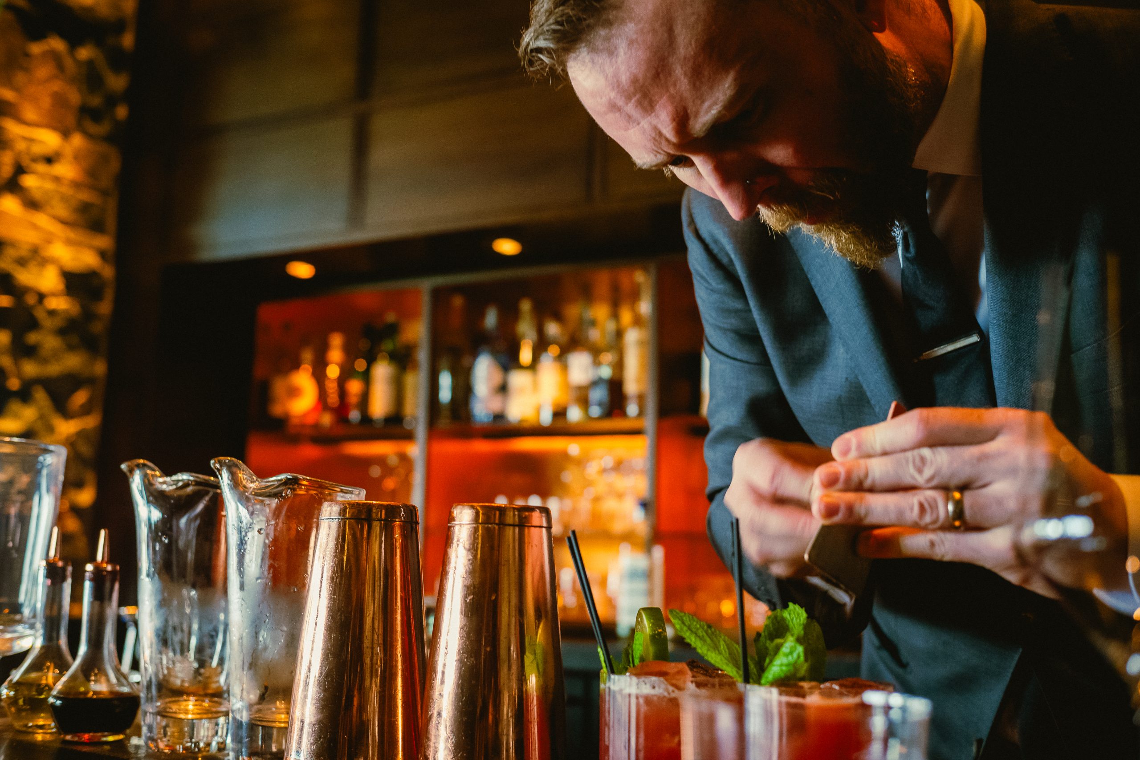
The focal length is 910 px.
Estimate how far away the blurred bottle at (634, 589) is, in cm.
264.8
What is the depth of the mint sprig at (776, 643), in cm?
67.7
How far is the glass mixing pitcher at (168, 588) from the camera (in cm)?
90.1
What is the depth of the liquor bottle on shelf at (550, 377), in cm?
293.6
